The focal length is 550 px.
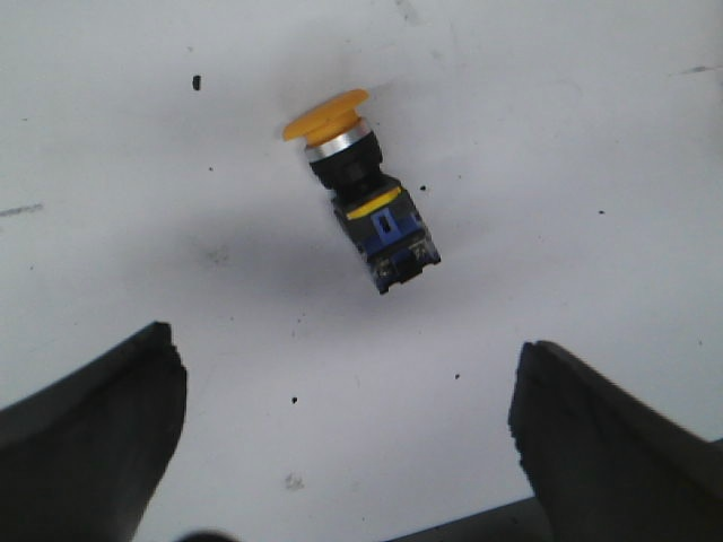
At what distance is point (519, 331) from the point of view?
275mm

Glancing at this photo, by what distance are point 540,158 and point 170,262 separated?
17.4 centimetres

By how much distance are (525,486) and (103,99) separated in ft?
0.894

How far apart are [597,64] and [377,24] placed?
0.343 ft

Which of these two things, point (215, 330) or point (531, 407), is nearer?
point (531, 407)

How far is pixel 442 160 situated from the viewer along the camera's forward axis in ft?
0.829

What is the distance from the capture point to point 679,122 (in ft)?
0.889

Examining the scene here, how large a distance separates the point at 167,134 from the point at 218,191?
30 mm

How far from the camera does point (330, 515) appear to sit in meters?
0.274

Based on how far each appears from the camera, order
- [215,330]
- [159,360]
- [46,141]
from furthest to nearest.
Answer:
[215,330], [46,141], [159,360]

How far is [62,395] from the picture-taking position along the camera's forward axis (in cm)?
7.9

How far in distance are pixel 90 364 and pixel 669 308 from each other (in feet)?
0.931

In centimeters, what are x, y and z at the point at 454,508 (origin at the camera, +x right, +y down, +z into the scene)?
(4.8, 13.5, 28.7)

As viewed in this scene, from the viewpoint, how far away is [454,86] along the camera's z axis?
0.812 feet

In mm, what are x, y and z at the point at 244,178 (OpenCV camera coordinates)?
(-50, -29, 237)

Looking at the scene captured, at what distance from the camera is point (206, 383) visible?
249 millimetres

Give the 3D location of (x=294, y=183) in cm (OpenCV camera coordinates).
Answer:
(-3.0, -2.7, 24.2)

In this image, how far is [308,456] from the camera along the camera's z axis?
10.45 inches

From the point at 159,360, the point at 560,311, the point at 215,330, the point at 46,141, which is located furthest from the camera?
the point at 560,311

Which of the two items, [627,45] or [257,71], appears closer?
[257,71]

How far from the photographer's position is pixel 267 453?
0.857 ft

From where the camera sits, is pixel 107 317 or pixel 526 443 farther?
pixel 107 317

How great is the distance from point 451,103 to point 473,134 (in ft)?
0.058
